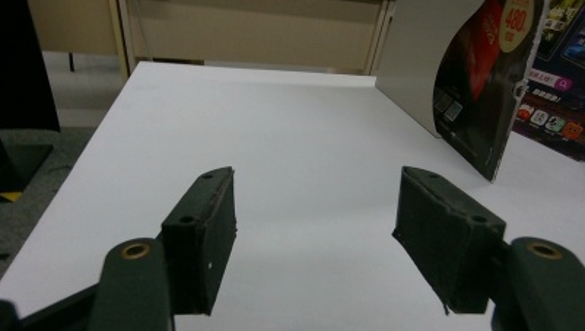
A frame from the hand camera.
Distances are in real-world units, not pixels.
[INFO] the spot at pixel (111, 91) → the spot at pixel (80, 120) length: 37 cm
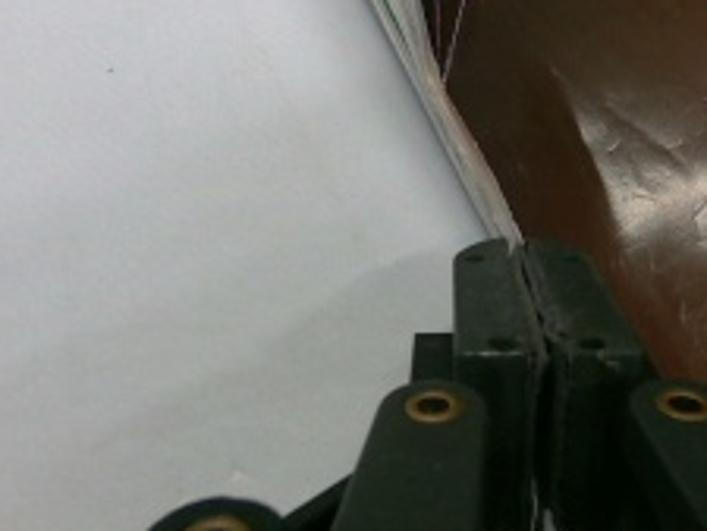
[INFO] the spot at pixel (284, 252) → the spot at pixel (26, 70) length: 7 cm
